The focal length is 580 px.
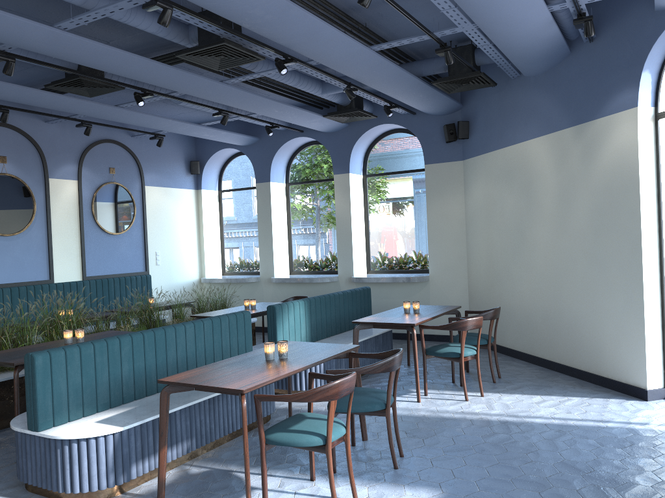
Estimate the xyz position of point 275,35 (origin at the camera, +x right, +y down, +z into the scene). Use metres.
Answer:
(-0.49, -1.85, 5.00)

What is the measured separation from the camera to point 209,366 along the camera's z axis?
3982 millimetres

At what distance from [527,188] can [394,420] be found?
12.7 ft

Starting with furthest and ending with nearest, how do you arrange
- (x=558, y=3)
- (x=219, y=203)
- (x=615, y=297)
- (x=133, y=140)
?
(x=219, y=203) → (x=133, y=140) → (x=615, y=297) → (x=558, y=3)

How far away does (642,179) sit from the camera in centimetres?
524

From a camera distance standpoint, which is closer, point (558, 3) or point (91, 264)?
point (558, 3)

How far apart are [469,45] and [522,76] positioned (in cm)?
78

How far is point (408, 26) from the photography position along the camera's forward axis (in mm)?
6321

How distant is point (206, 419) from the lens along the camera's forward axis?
4.38 meters

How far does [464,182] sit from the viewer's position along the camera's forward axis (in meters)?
8.42

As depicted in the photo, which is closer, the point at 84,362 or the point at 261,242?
the point at 84,362

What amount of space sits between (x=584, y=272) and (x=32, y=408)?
516cm

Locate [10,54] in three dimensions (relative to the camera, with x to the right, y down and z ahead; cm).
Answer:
(-302, -182, 540)

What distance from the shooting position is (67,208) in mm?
8618

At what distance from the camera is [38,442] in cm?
370

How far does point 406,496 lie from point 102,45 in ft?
15.0

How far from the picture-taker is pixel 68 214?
8630 millimetres

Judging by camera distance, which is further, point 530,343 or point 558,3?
point 530,343

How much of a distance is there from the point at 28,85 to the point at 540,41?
6.60m

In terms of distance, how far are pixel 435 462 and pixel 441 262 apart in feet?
15.9

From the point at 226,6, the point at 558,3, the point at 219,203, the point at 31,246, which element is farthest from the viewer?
the point at 219,203

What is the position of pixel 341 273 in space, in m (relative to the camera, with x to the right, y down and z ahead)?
(0.16, 0.40, 9.50)

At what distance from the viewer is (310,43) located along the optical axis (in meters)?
5.22
